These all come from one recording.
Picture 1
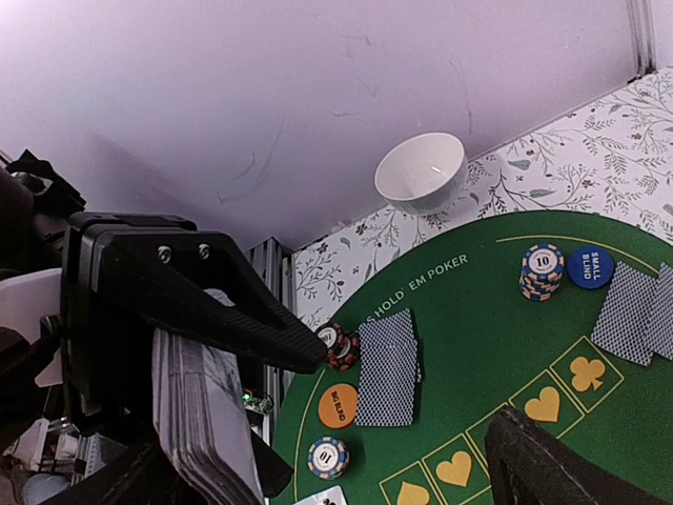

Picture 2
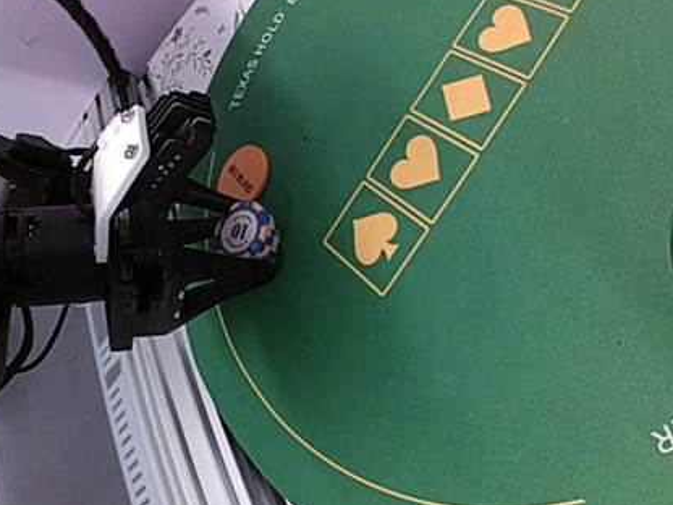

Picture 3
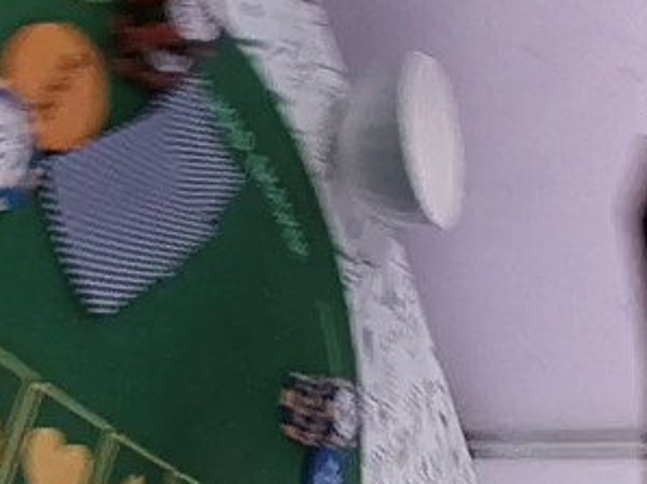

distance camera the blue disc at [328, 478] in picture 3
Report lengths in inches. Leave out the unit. 15.6
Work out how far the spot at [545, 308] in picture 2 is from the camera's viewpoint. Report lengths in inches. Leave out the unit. 9.0
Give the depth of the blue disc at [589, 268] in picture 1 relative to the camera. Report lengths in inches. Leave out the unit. 11.1
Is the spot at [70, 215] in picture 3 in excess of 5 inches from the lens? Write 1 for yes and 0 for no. 1
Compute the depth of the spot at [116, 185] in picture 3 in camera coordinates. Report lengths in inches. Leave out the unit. 10.2
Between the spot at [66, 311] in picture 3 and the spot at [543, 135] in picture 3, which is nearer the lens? spot at [66, 311] in picture 3
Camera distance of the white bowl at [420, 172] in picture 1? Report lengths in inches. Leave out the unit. 17.7
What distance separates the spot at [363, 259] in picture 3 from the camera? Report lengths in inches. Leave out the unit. 18.4
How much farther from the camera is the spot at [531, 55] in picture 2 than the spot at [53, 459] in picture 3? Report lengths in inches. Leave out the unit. 1.4
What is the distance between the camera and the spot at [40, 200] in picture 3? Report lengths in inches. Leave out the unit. 9.0
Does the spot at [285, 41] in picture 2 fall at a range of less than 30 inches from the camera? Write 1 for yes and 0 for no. 1
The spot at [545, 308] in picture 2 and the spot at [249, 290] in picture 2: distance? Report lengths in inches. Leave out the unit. 7.1
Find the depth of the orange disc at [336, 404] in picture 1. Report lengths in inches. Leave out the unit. 13.6
